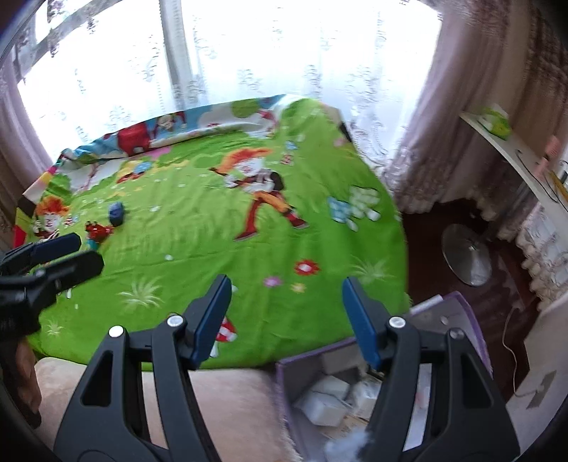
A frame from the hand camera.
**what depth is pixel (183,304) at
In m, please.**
Roughly 0.265m

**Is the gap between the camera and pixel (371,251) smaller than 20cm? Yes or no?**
No

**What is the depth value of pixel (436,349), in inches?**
Roughly 2.3in

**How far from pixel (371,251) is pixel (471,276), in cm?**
Roughly 109.2cm

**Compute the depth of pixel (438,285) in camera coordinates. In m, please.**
Roughly 0.871m

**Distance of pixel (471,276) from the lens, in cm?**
Roughly 86.7cm

